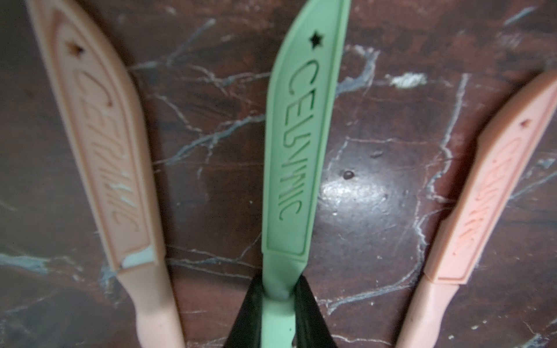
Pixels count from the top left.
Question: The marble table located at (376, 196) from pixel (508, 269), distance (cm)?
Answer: about 9.4 cm

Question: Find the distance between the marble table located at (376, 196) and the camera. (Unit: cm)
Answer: about 7.9 cm

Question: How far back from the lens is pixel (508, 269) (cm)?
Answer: about 10.3 cm

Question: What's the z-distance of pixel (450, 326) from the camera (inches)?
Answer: about 4.8 in

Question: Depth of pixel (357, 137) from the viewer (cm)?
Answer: about 6.9 cm

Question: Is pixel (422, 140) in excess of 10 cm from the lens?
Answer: no

